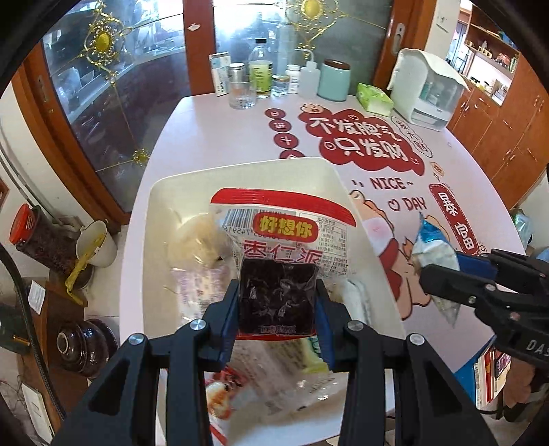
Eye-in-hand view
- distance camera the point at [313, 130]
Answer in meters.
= 0.462
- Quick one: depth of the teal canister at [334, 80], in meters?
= 0.513
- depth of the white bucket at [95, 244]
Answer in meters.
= 0.874
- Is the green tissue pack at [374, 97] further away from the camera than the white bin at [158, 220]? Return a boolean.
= True
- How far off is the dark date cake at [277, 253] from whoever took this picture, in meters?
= 0.102
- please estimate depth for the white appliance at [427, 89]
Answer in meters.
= 0.444
